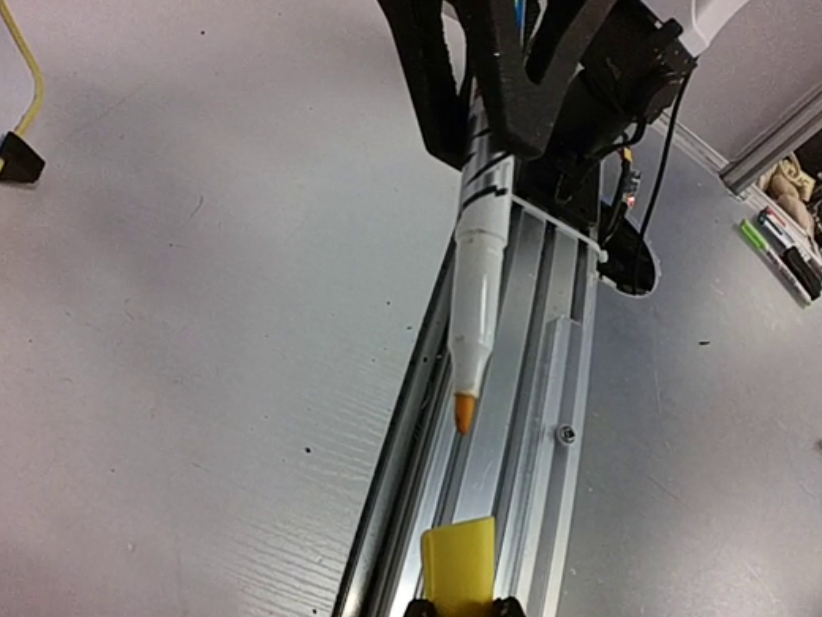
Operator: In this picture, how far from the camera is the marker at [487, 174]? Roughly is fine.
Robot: Estimated at 10 centimetres.
